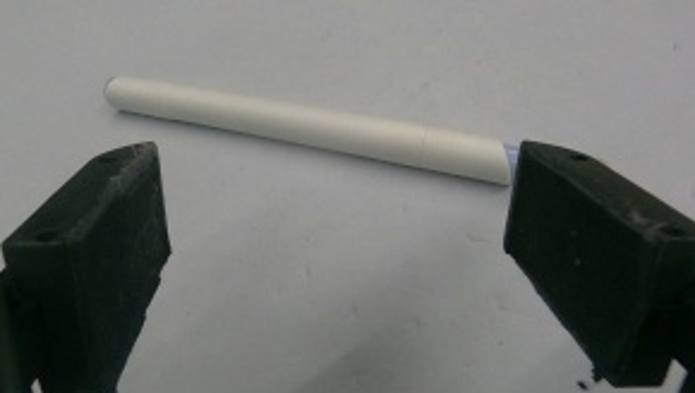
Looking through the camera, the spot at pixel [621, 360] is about 82 millimeters away.
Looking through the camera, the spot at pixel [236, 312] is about 143 millimeters away.
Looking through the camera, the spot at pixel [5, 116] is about 199 millimeters away.
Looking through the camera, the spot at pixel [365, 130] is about 164 millimeters away.
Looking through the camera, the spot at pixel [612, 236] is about 82 millimeters away.
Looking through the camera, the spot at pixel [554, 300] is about 97 millimeters away.
